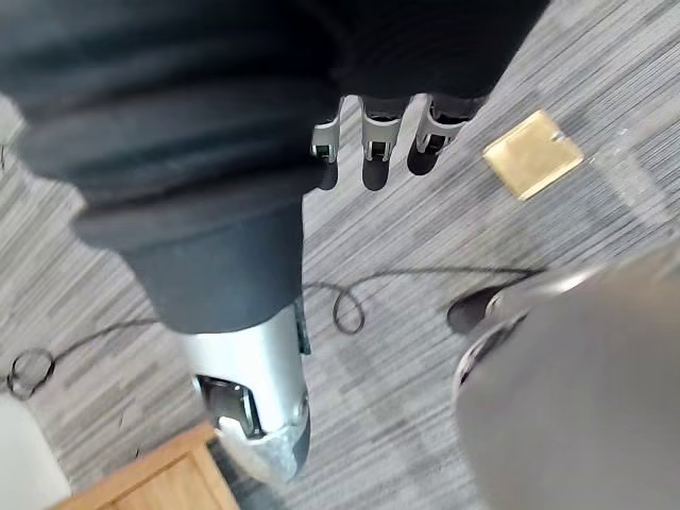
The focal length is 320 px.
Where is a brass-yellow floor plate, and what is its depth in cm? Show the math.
Position in the image: (532, 156)
Opposite edges: (513, 128), (552, 183)
Size in pixels = sqrt((552 - 513)^2 + (183 - 128)^2) = 67 px
True size: about 10.9 cm
Distance from the camera = focal length * true size / size in pixels = 320 * 10.9 / 67 = 52.1 cm
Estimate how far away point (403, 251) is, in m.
0.57
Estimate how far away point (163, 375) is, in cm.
72.5
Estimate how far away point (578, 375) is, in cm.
13.4
